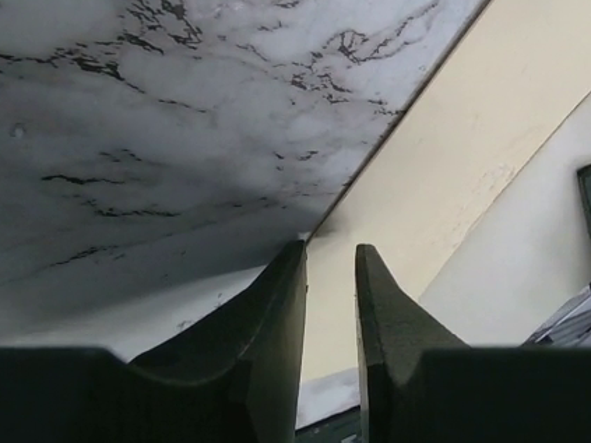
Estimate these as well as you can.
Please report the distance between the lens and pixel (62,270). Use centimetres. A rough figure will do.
Approx. 11 cm
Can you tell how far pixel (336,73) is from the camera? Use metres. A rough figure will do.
Approx. 0.11 m
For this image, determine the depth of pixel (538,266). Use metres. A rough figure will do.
Approx. 0.22 m
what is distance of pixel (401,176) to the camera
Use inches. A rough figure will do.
Approx. 6 in
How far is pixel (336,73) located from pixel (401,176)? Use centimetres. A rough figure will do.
Approx. 5 cm
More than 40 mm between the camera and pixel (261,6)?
Yes
